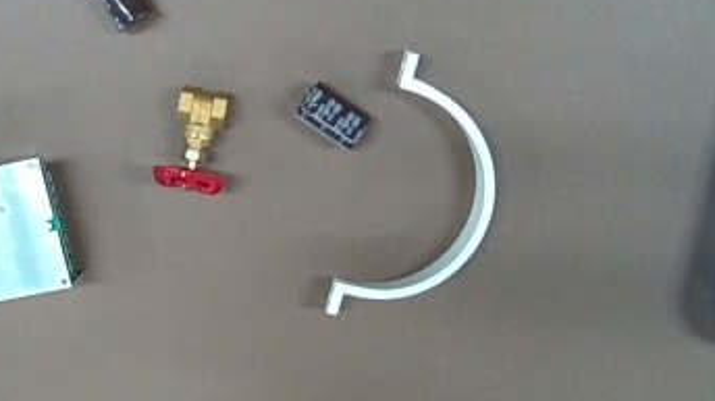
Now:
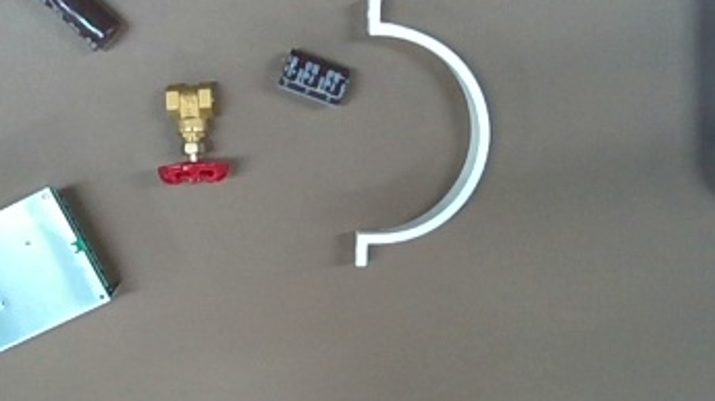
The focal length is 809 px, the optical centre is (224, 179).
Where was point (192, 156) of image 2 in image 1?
[191, 163]
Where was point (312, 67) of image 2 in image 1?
[335, 105]
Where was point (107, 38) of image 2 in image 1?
[135, 22]
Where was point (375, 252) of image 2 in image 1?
[348, 303]
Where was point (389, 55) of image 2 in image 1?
[413, 112]
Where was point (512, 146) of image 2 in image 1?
[509, 232]
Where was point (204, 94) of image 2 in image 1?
[219, 104]
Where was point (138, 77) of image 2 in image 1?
[155, 70]
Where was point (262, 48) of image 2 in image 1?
[288, 73]
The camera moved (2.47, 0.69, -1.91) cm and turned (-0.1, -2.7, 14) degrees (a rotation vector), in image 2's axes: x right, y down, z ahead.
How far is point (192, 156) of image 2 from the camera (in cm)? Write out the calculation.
In image 1: (191, 163)
Lens distortion: small
Corrected for the turn = (191, 163) rotated by (0.1, 2.7, -14) degrees = (226, 165)
Shift in x = 226 − 192 = 34 px
Pixels from centre = 226 − 224 = 2 px
Depth = (focal length × move right − pixels from centre × move ahead) ÷ shift = (809 × 2.47 − 2 × (-1.91)) ÷ 34 = (1998.23 − (-3.82)) ÷ 34 = 2002.05 ÷ 34 = 58.9 cm
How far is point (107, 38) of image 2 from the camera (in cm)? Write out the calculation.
In image 1: (135, 22)
Lens distortion: small
Corrected for the turn = (135, 22) rotated by (0.1, 2.7, -14) degrees = (138, 43)
Shift in x = 138 − 107 = 31 px
Pixels from centre = 138 − 224 = -86 px
Depth = (focal length × move right − pixels from centre × move ahead) ÷ shift = (809 × 2.47 − (-86) × (-1.91)) ÷ 31 = (1998.23 − 164.26) ÷ 31 = 1833.97 ÷ 31 = 59.2 cm
